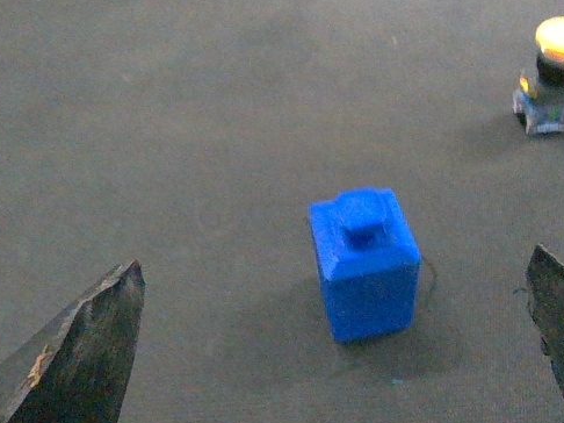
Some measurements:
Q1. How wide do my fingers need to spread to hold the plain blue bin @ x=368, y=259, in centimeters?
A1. 4.6 cm.

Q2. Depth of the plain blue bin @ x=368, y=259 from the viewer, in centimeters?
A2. 21.1 cm.

